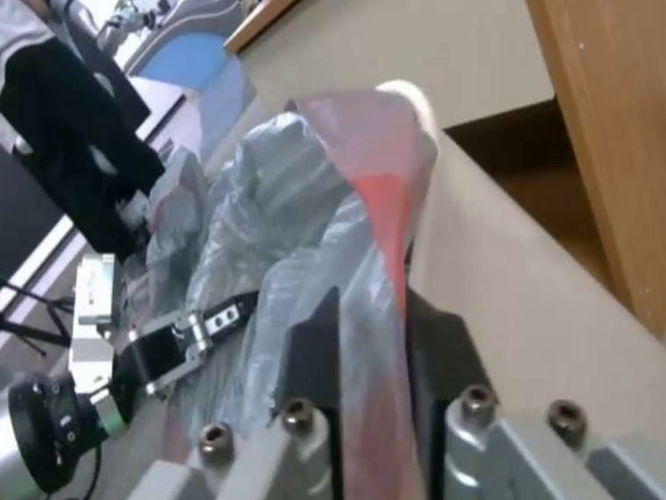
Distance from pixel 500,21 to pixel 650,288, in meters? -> About 0.285 meters
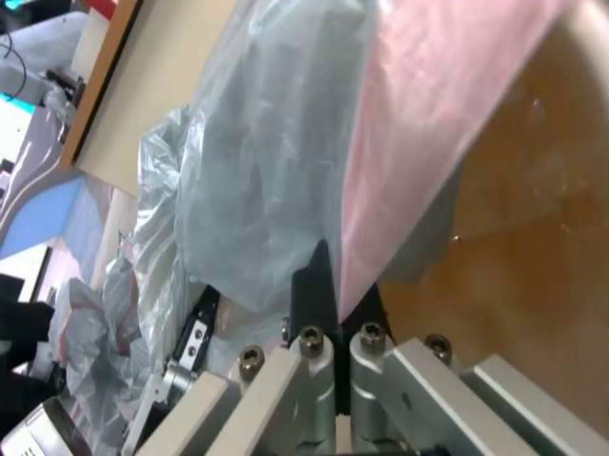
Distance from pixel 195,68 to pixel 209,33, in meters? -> About 0.044 meters
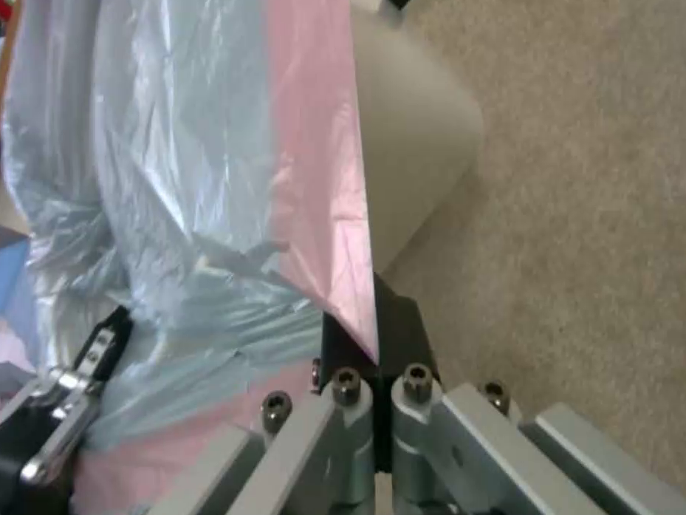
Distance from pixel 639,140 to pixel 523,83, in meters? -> About 0.147 meters
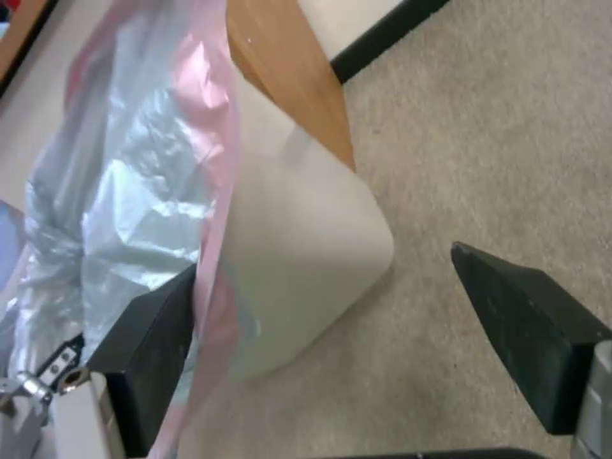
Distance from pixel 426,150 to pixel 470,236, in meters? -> About 0.144 meters
